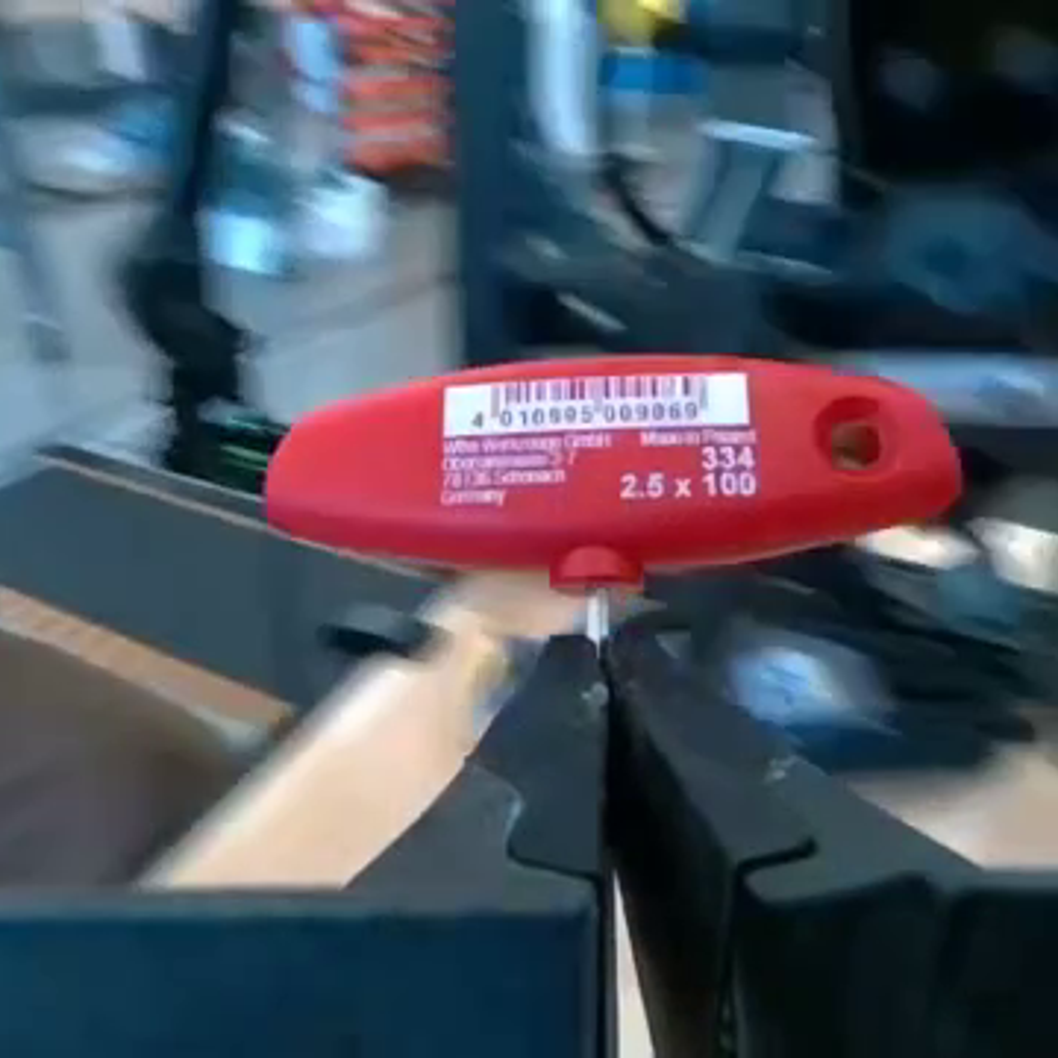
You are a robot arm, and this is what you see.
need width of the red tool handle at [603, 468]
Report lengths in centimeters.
approximately 2.5 centimeters
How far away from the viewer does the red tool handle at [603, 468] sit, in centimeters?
approximately 10.3 centimeters
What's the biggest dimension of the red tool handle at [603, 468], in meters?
approximately 0.076 meters
